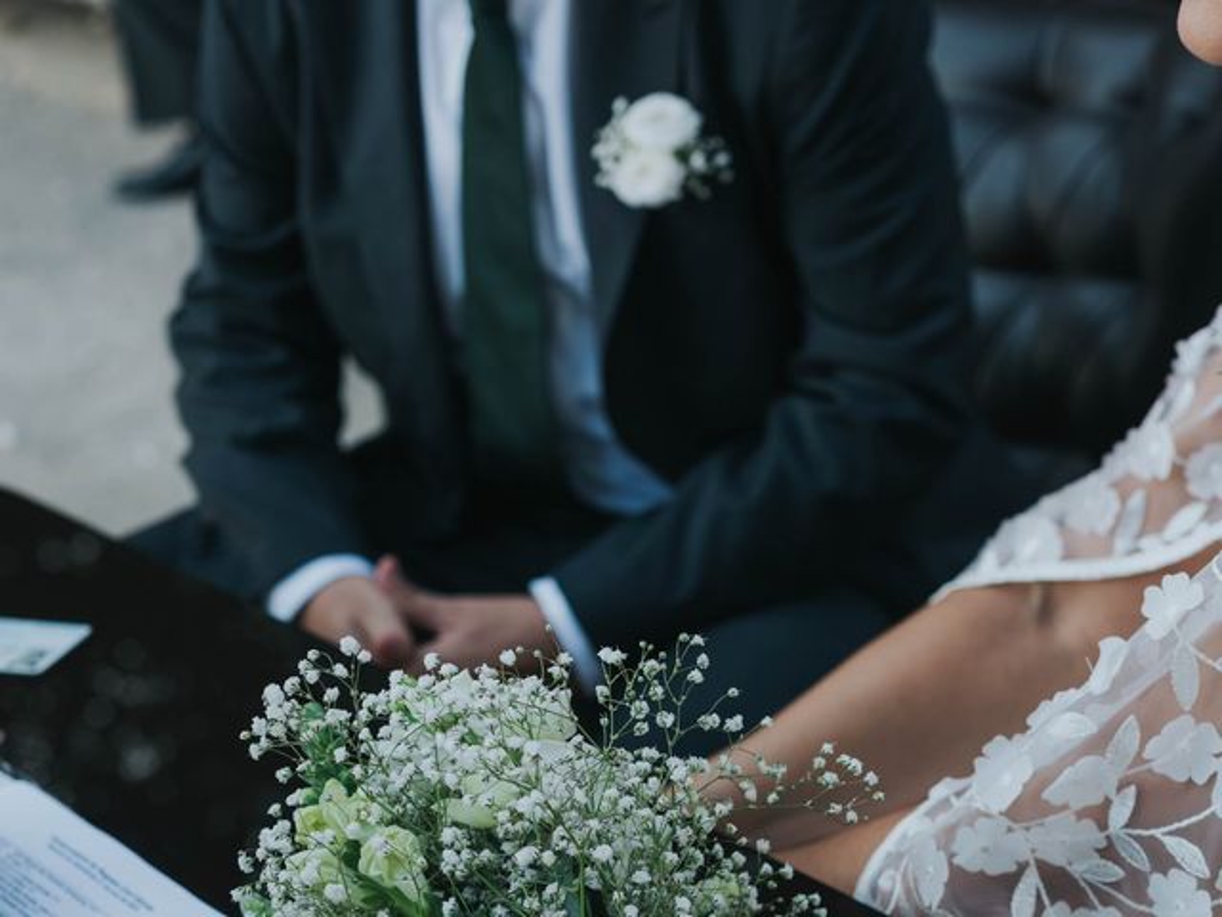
> How much is the width of the boutonniere at pixel <657, 151>? (Unit: m)
roughly 0.09 metres
> How far away does the white rose at pixel <661, 123> sit from the point where this was shot? (Unit: m)
roughly 1.90 metres
> If you measured straight from the boutonniere at pixel <657, 151> to the white rose at pixel <661, 123> with a ruler, what would you get? (Unit: m)
roughly 0.04 metres
> How far does the boutonniere at pixel <657, 151> lie from the point of view of this shot? (Unit: m)
roughly 1.87 metres
> The white rose at pixel <661, 123> width? (Unit: m)
roughly 0.05 metres
